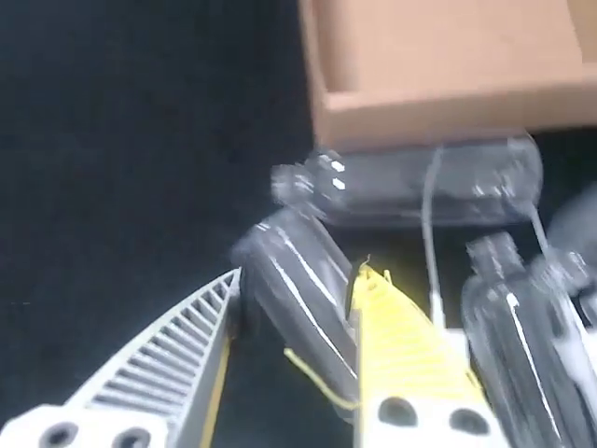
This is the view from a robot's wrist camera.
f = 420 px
[request] Need depth of point 135,286 from the camera. (in cm) Return JSON.
[reply] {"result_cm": 21.2}
[request] Out of point 498,348 and point 466,30, which one is the farther away? Return JSON.
[reply] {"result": "point 466,30"}
[request] Distance of point 447,128 from camera < 15 cm? Return JSON.
[reply] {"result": false}
[request] Given point 210,76 and point 187,414, return the one closer to the camera. Return JSON.
[reply] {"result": "point 187,414"}
[request] Range to point 203,264 (cm)? Return JSON.
[reply] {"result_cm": 21.3}
[request] How far from point 203,264 is point 187,414 (cm)? Return JSON.
[reply] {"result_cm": 13.5}
